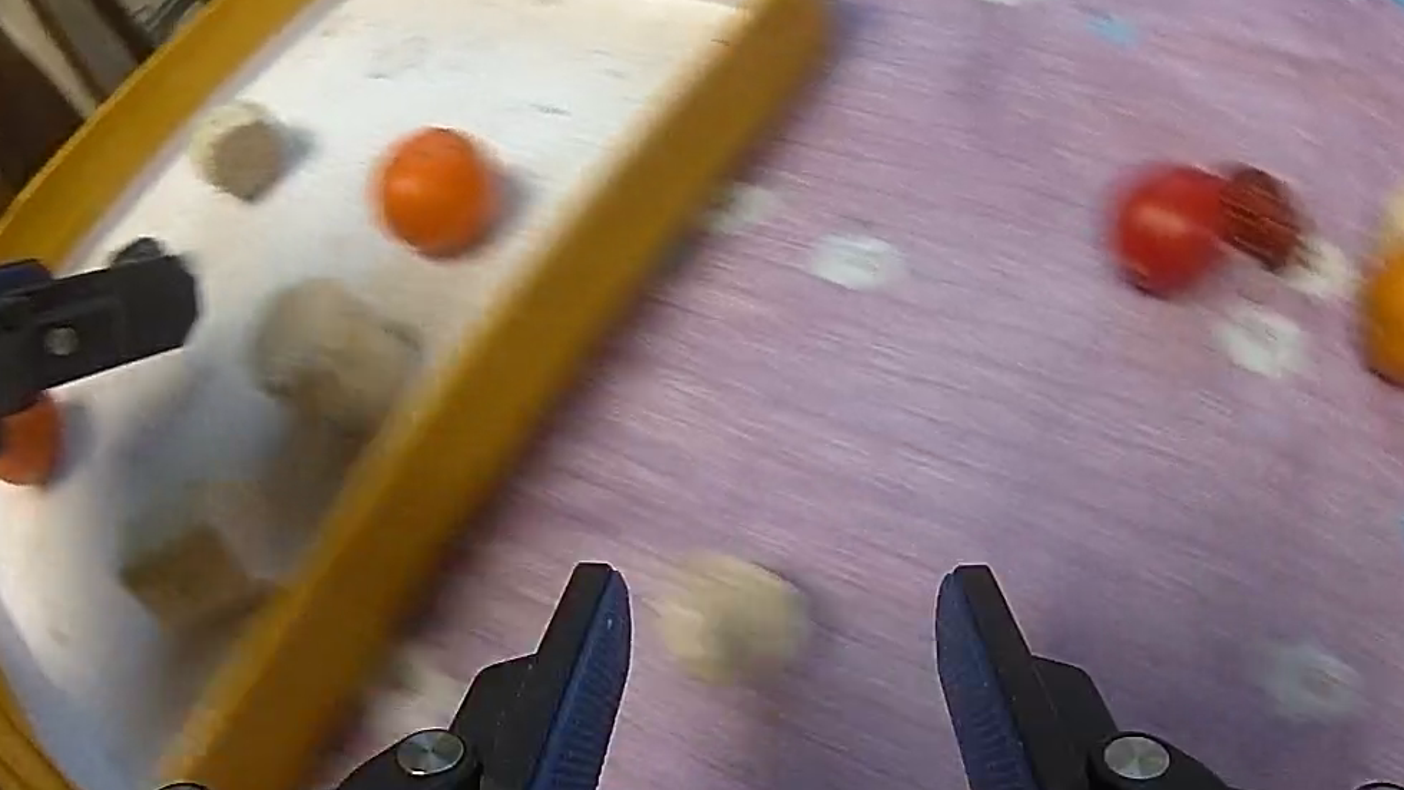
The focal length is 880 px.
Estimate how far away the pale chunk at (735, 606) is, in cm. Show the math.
Physical span ≈ 2.4 cm
Endpoints: (696, 678), (758, 564)
Span in pixels = √((758 - 696)² + (678 - 564)²) = 130 px
Distance from the camera = focal length × physical span / span in pixels = 880 × 2.4 / 130 = 16.2 cm
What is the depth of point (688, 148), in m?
0.211
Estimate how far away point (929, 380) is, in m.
0.193
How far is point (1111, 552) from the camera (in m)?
0.163
